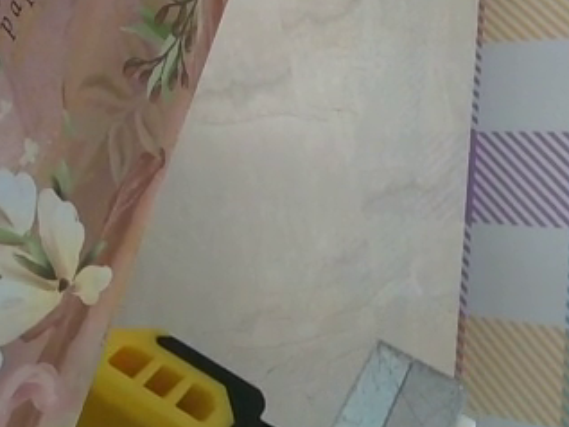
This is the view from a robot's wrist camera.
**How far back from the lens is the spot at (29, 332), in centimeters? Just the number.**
11.9

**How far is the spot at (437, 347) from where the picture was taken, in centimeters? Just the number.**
57.3

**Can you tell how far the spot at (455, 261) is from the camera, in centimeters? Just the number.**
59.9

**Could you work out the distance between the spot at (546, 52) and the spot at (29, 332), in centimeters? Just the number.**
64.4

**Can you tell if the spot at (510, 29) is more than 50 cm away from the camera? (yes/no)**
yes

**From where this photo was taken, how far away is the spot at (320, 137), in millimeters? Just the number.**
385

